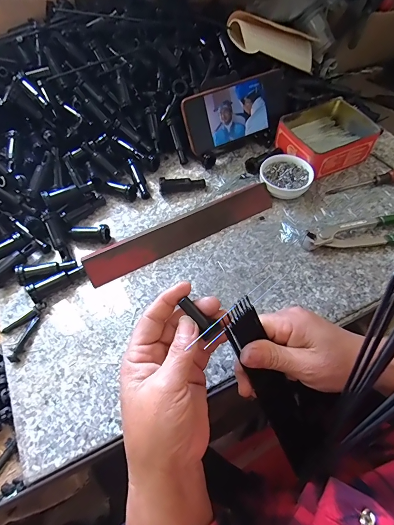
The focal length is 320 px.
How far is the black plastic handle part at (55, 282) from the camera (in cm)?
36.5
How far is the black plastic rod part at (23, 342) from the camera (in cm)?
34.3
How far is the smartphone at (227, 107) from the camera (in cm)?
46.8
